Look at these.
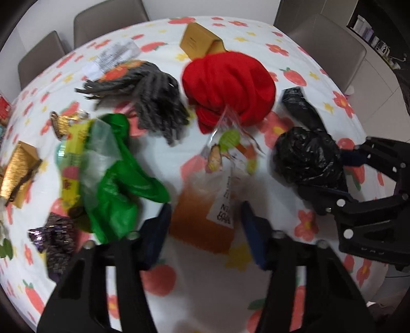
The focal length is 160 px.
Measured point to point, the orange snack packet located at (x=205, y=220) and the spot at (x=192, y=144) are 7.7 centimeters apart.
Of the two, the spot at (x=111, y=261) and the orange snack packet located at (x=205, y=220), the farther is the orange snack packet located at (x=205, y=220).
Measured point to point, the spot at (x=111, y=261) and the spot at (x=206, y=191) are 7.4 centimeters apart.
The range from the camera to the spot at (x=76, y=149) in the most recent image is 7.8 centimeters.
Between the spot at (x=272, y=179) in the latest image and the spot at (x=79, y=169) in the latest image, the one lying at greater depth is the spot at (x=272, y=179) in the latest image.
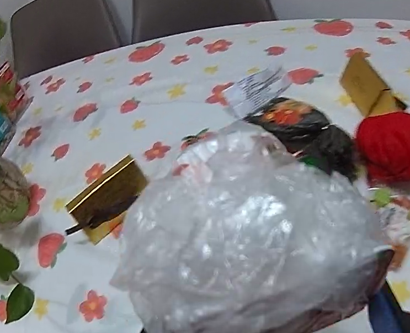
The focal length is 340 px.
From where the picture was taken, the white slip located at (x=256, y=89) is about 45.0 centimeters away.
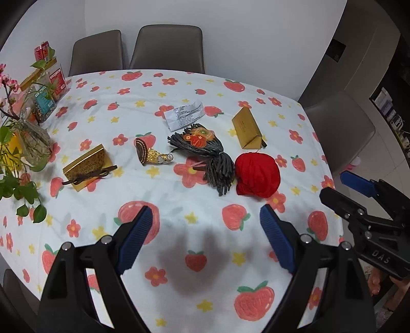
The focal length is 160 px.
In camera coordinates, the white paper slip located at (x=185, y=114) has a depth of 34.2 centimeters.
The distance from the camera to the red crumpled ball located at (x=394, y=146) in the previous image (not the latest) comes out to 28.5 centimeters.
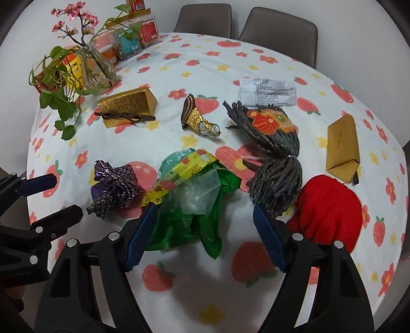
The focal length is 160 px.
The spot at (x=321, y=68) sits 58.4 centimeters from the camera.
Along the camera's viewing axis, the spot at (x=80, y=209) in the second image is 35.6 centimeters out.
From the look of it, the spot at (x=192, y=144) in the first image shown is 15.0 centimeters from the camera.
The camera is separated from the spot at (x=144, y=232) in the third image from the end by 8.0 centimeters.
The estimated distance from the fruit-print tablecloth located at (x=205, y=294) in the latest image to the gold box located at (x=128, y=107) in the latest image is 27.7 centimeters.
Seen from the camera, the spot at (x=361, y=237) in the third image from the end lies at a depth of 7.1 centimeters.
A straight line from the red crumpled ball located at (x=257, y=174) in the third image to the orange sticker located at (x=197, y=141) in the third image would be 12.0 centimeters long.
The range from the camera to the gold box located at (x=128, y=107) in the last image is 22.3 centimeters.
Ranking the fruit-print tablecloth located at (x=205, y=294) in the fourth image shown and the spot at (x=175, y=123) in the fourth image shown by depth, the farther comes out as the spot at (x=175, y=123) in the fourth image shown.
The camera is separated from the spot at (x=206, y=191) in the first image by 10.3 centimeters.
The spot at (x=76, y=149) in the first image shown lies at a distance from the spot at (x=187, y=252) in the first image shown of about 11.5 centimeters.
